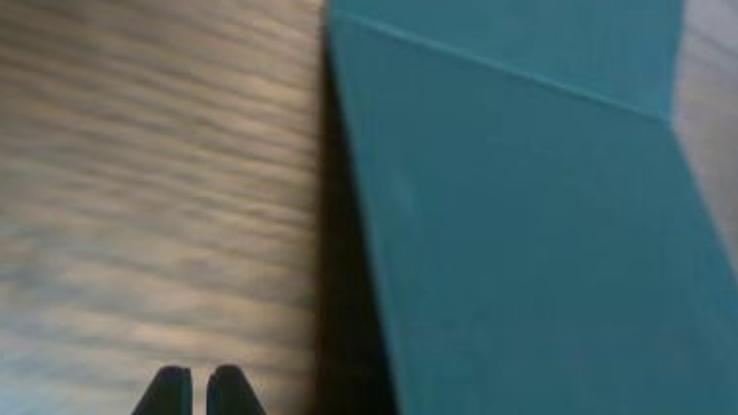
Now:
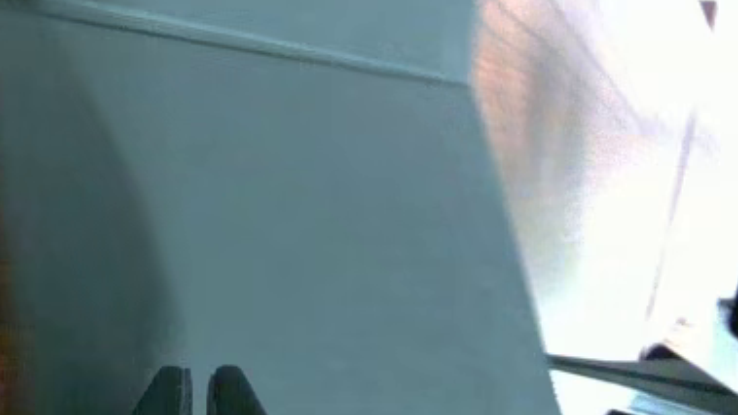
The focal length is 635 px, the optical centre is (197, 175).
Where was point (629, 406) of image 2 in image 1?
out of view
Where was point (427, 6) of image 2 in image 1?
[613, 32]
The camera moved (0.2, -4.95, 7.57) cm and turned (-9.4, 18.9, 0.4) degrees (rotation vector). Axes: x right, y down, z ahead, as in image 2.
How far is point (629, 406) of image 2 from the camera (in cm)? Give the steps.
In image 1: out of view, so can't triangulate
Estimated depth: about 22.4 cm
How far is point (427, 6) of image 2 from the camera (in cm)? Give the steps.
In image 1: (613, 32)
Lens distortion: small
Without the rotation = (613, 32) rotated by (9.4, -18.9, -0.4) degrees = (370, -56)
Parallax in y = -56 - 6 = -62 px
Pixels from centre = -56 - 175 = -231 px
Depth = (focal length * move down - pixels from centre * move ahead) / parallax = (635 * (-4.95) - (-231) * 7.57) / (-62) = (-3143.25 - (-1748.67)) / (-62) = -1394.58 / (-62) = 22.5 cm
